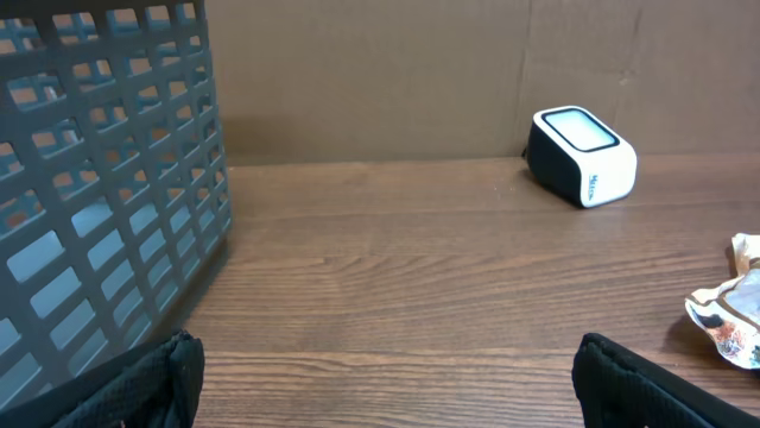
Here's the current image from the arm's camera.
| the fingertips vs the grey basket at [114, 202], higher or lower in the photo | lower |
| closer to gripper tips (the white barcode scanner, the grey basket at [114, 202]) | the grey basket |
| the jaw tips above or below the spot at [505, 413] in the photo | above |
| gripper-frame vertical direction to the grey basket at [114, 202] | down |
